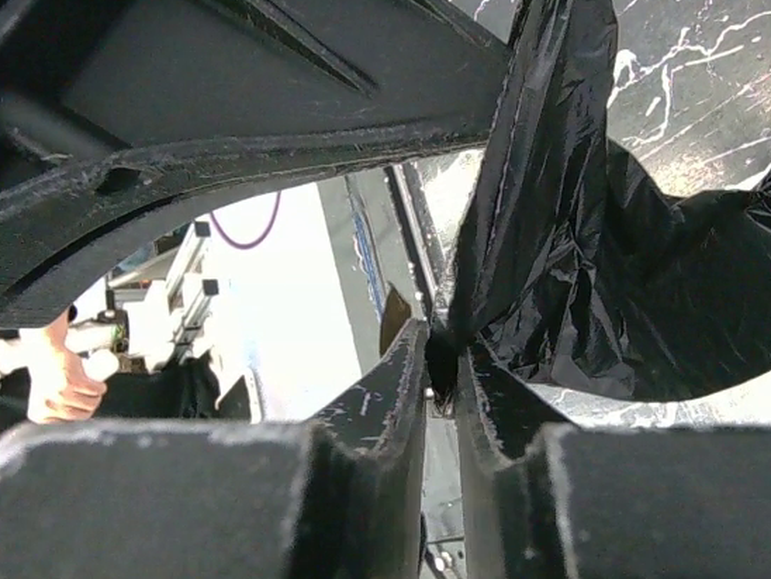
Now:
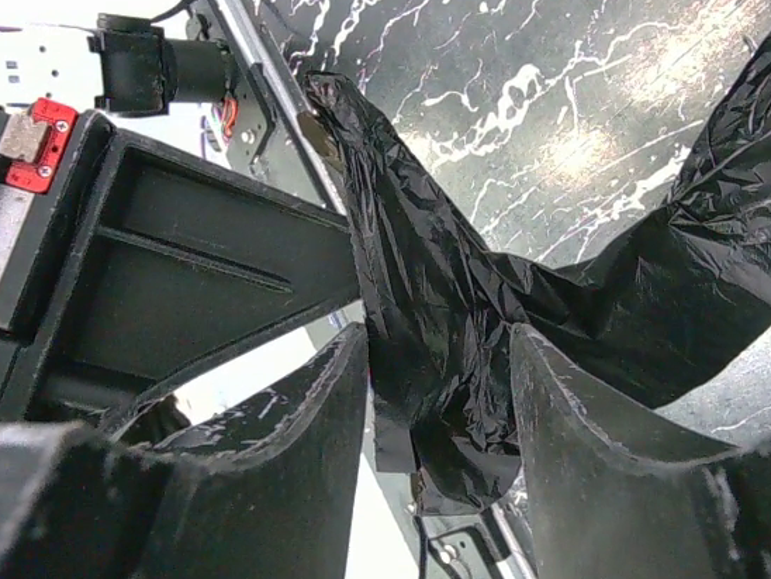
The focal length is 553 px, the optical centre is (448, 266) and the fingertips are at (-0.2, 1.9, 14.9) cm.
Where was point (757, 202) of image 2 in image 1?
out of view
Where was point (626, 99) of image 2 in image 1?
[729, 94]
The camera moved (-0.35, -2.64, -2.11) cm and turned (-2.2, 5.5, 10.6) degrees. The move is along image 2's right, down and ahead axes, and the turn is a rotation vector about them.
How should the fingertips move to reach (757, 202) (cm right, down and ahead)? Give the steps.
Same point in image 1: out of view, so can't triangulate
Estimated depth ~ 24.5 cm
Right of the camera = (x - centre x) * depth / focal length = (757 - 448) * 24.5 / 553 = 13.7 cm
Down from the camera = (y - centre y) * depth / focal length = (202 - 266) * 24.5 / 553 = -2.8 cm
Offset = (right, down, depth) - fingertips = (13.7, -2.8, 24.5) - (-0.2, 1.9, 14.9) = (13.9, -4.7, 9.6) cm
Is that point where the fingertips would close? no
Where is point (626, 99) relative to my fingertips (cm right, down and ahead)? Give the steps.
Same point in image 1: (729, 94)
Lens distortion: small
Without the rotation = (729, 94) rotated by (2.2, -5.5, -10.6) degrees = (632, 35)
Parallax in y = 35 - 99 = -64 px
Pixels from centre = 35 - 266 = -231 px
Depth = (focal length * move down - pixels from centre * move ahead) / parallax = (553 * (-2.64) - (-231) * (-2.11)) / (-64) = (-1459.92 - 487.41) / (-64) = -1947.33 / (-64) = 30.4 cm
Right of the camera = (x - centre x) * depth / focal length = (626 - 448) * 30.4 / 553 = 9.8 cm
Down from the camera = (y - centre y) * depth / focal length = (99 - 266) * 30.4 / 553 = -9.2 cm
Offset = (right, down, depth) - fingertips = (9.8, -9.2, 30.4) - (-0.2, 1.9, 14.9) = (10.0, -11.1, 15.5) cm
Is that point where the fingertips would close? no
